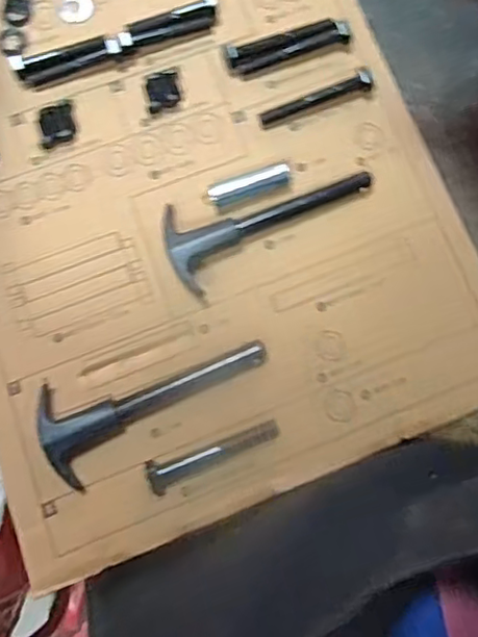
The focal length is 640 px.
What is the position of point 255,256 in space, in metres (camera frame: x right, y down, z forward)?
(0.010, -0.039, 0.383)

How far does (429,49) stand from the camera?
397 millimetres

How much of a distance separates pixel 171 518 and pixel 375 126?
10.19 inches

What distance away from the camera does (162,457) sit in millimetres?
382

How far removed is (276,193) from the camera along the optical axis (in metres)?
0.39

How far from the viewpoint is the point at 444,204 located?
38.4 cm

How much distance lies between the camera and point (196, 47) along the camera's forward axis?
387 mm

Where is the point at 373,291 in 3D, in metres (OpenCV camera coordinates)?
(0.081, -0.018, 0.385)

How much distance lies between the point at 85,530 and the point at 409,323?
0.707ft

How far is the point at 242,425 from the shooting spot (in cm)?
38.3

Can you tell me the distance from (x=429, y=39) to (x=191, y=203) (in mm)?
196

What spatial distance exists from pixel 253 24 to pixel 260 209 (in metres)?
0.13

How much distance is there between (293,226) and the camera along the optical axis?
1.255ft

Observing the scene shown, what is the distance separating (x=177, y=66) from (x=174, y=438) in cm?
22.7

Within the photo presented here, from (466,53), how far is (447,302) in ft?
0.55

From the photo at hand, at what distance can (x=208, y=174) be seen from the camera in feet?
1.27

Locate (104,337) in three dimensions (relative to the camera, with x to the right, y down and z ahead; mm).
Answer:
(-79, 8, 387)

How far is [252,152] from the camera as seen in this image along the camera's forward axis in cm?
38.9
